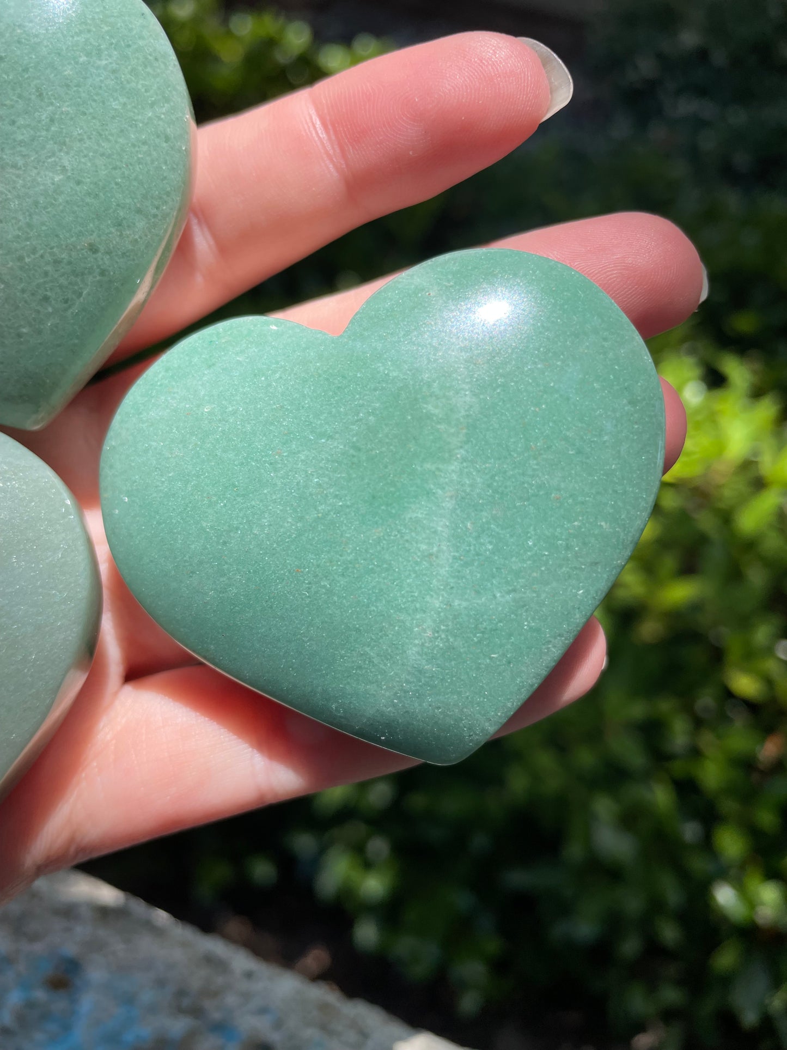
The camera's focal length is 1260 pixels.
required jaw opening for the green aventurine heart at (395, 493) (cm): 7
